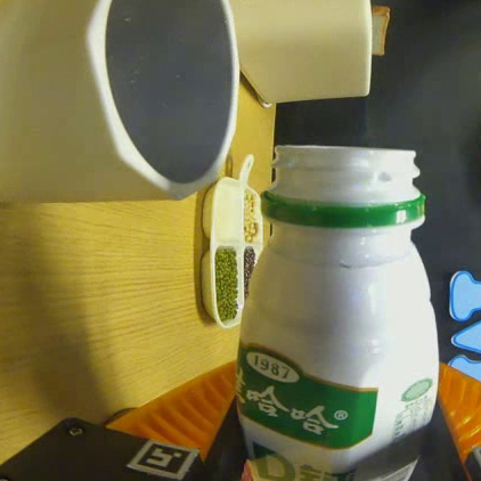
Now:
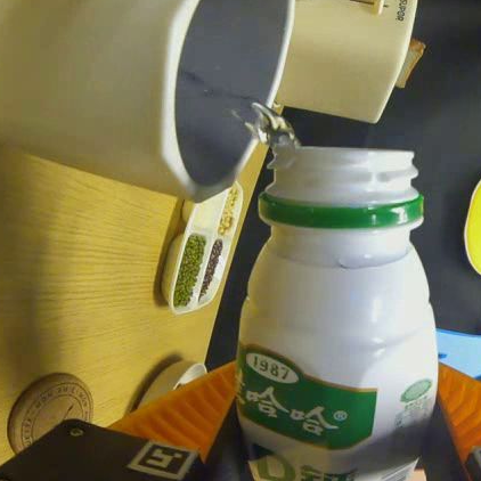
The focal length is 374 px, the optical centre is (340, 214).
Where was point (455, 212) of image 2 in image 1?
[474, 160]
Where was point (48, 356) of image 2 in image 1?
[109, 394]
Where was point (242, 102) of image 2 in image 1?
[210, 102]
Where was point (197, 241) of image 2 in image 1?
[226, 253]
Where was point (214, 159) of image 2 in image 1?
[191, 158]
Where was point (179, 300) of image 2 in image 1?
[225, 314]
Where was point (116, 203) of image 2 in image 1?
[134, 235]
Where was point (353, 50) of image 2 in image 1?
[320, 31]
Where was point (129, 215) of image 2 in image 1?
[151, 244]
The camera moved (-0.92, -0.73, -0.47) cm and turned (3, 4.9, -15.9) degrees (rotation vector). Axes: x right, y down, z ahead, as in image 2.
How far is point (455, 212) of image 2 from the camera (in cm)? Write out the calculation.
Same point in image 1: (474, 160)
Lens distortion: too large to triangulate
Depth ≈ 82.1 cm
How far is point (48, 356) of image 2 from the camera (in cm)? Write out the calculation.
Same point in image 1: (109, 394)
Lens distortion: too large to triangulate
Depth ≈ 17.0 cm
